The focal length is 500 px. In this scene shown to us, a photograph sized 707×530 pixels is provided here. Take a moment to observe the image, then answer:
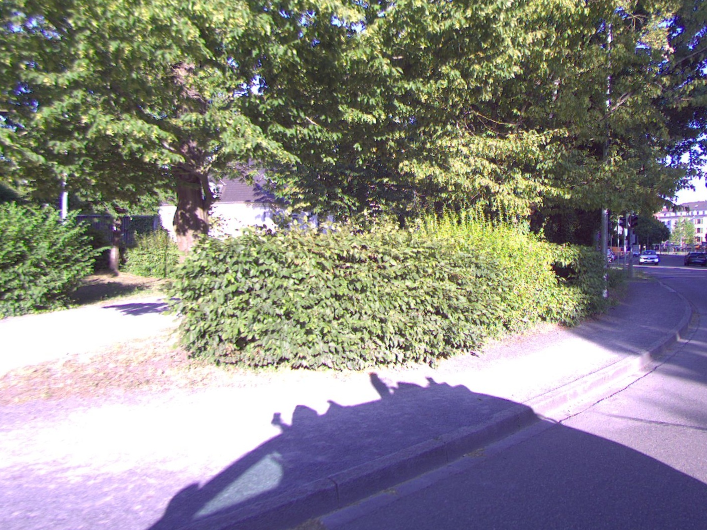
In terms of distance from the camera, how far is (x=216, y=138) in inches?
166

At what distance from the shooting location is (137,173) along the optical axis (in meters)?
5.78

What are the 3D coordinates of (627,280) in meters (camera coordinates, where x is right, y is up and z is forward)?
(11.00, -0.60, 19.54)

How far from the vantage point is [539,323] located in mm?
8273

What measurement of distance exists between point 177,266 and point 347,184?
1299cm

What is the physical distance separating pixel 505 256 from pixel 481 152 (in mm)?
3964

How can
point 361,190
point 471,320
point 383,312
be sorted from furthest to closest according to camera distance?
point 361,190, point 471,320, point 383,312

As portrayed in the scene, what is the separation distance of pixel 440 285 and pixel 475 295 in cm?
104

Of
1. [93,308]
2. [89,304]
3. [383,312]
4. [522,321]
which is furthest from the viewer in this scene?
[89,304]

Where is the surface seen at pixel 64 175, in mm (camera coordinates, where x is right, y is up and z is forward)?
(-3007, 904, 5294)

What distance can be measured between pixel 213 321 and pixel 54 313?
20.6 ft

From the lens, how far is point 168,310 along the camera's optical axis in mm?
5209

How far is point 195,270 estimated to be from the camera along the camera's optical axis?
5156mm

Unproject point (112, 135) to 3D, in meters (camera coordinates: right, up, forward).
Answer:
(-2.22, 1.16, 4.67)

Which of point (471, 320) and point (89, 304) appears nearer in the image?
point (471, 320)

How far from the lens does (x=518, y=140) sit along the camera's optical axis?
854cm

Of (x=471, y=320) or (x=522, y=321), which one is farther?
(x=522, y=321)

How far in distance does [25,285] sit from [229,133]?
7975mm

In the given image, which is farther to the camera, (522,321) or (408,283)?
(522,321)

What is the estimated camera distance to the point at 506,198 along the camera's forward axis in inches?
334

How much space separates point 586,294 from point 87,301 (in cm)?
1070

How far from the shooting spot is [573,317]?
9114mm

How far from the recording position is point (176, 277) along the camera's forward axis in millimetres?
5026
